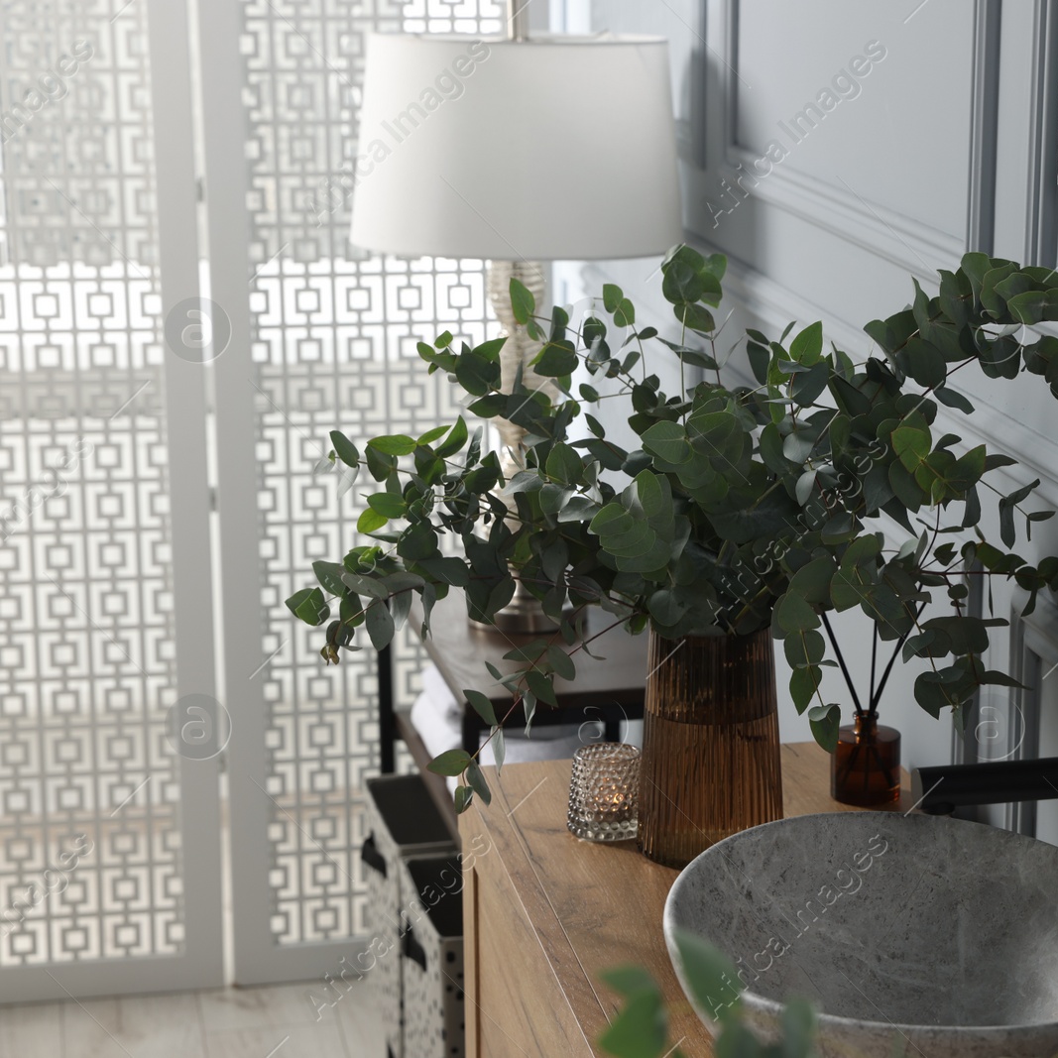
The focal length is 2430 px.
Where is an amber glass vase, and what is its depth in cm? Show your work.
Pixel: (706, 745)
Edges: (687, 862), (726, 637)
Size in pixels = √((726 − 687)² + (862 − 637)²) = 228 px
Actual size ≈ 19.4 cm
Distance from the camera = focal length × actual size ÷ size in pixels = 2430 × 19.4 ÷ 228 = 206.8 cm
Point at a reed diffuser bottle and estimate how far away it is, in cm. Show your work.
Pixel: (865, 762)
Edges: (864, 806), (872, 706)
Size in pixels = √((872 − 864)² + (806 − 706)²) = 100 px
Actual size ≈ 8.9 cm
Distance from the camera = focal length × actual size ÷ size in pixels = 2430 × 8.9 ÷ 100 = 216.3 cm
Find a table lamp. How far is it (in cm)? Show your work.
Pixel: (516, 161)
Edges: (359, 156), (673, 166)
Size in pixels = √((673 − 359)² + (166 − 156)²) = 314 px
Actual size ≈ 37.2 cm
Distance from the camera = focal length × actual size ÷ size in pixels = 2430 × 37.2 ÷ 314 = 287.9 cm
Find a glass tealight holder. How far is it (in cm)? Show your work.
Pixel: (605, 792)
Edges: (602, 840), (608, 743)
Size in pixels = √((608 − 602)² + (840 − 743)²) = 97 px
Actual size ≈ 8.5 cm
Distance from the camera = focal length × actual size ÷ size in pixels = 2430 × 8.5 ÷ 97 = 212.9 cm
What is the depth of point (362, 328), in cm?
380.2
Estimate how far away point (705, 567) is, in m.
1.913
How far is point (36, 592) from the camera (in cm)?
375.9
